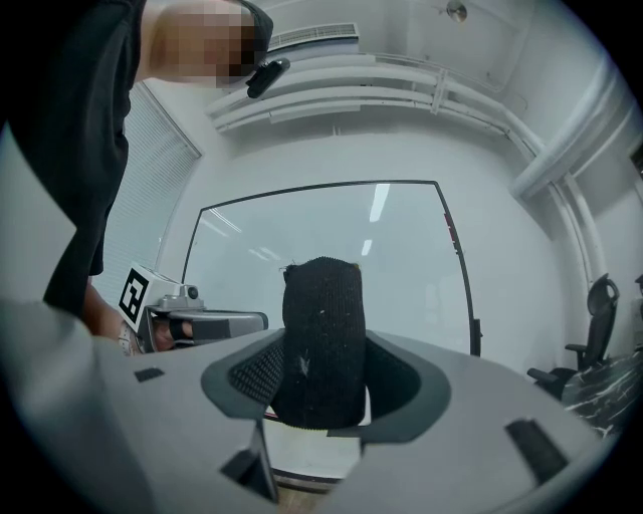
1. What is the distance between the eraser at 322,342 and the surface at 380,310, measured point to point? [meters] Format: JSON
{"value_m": 0.427}
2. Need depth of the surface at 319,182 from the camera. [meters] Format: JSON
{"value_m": 1.082}
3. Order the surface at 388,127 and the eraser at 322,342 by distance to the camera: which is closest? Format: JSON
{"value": "eraser at 322,342"}
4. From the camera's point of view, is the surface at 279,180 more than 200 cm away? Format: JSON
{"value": false}
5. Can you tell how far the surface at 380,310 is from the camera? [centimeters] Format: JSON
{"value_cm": 45.3}
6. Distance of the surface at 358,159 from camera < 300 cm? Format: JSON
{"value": true}
